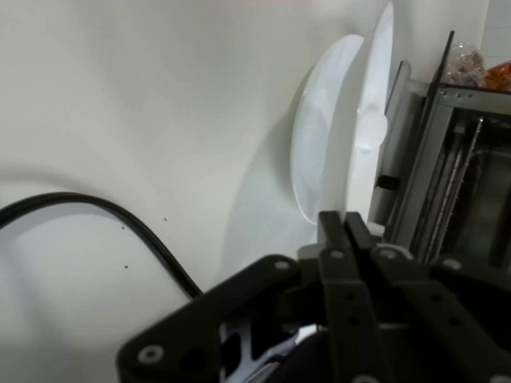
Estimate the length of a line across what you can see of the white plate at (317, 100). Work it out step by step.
Actual span ≈ 13.2 cm
Edges: (298, 204), (338, 40)
Apparent span = √((338 − 298)² + (204 − 40)²) = 169 px
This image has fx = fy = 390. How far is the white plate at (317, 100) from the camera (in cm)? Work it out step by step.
Distance from the camera = focal length × actual span ÷ apparent span = 390 × 13.2 ÷ 169 = 30.5 cm
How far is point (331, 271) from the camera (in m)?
0.12
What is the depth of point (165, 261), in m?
0.23
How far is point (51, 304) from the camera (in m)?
0.18
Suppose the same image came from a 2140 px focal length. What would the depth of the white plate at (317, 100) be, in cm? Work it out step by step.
Distance from the camera = focal length × actual span ÷ apparent span = 2140 × 13.2 ÷ 169 = 167.1 cm
